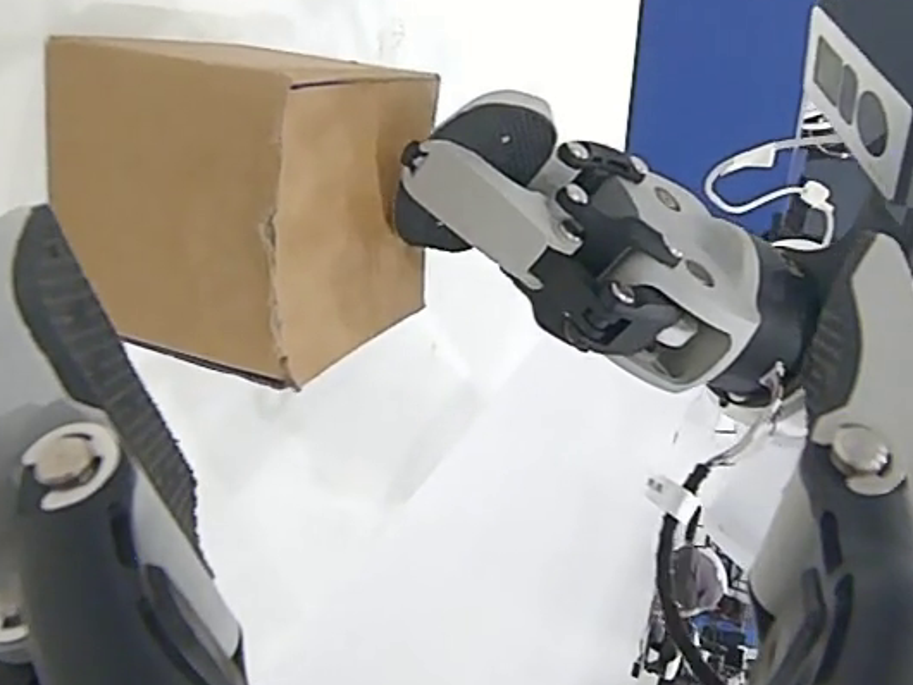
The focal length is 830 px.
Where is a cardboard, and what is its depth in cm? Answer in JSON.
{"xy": [221, 186], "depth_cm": 21.0}
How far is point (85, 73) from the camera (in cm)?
21.7
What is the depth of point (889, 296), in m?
0.110
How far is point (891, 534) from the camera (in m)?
0.079
